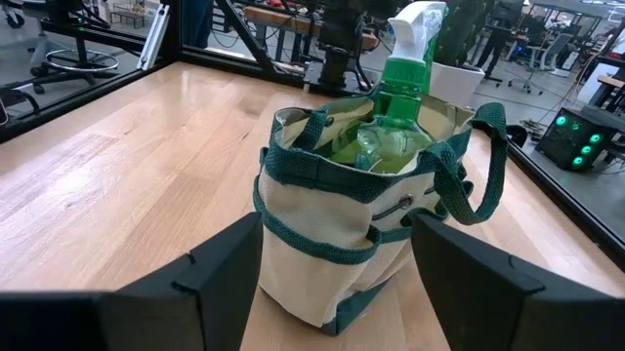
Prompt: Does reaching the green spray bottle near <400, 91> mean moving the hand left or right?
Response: Right

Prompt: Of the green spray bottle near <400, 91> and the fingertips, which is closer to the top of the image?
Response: The green spray bottle near <400, 91>

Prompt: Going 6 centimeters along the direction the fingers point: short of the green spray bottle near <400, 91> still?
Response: Yes

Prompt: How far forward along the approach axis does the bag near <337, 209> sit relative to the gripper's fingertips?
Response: 42 millimeters

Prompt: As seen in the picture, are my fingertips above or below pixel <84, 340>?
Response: Above

